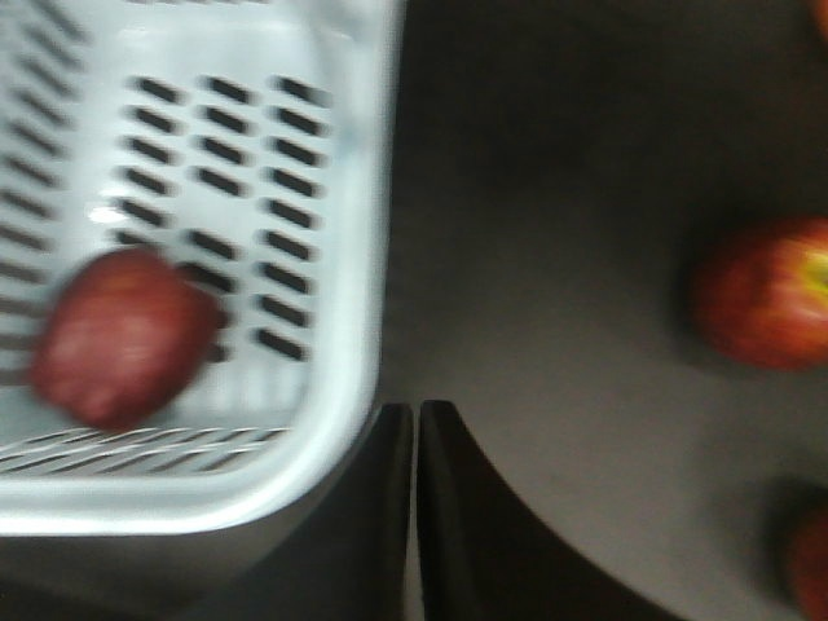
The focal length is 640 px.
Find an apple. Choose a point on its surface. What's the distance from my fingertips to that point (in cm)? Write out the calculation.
Where the fingertips would meet: at (421, 453), depth ~ 12.0 cm
Apple: at (122, 337), depth ~ 28.1 cm
Forward = object depth - fingertip depth = 28.1 - 12.0 = 16.1 cm
Right of the fingertips ~ -13.1 cm
Down from the fingertips ~ -1.1 cm
Total distance = sqrt(forward**2 + right**2 + down**2) = sqrt(16.1**2 + (-13.1)**2 + (-1.1)**2) = 20.8 cm
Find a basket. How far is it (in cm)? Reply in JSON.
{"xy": [357, 196], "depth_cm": 22.0}
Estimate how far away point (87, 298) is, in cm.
28.1
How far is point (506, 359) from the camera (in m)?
0.350
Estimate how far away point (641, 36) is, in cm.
37.8
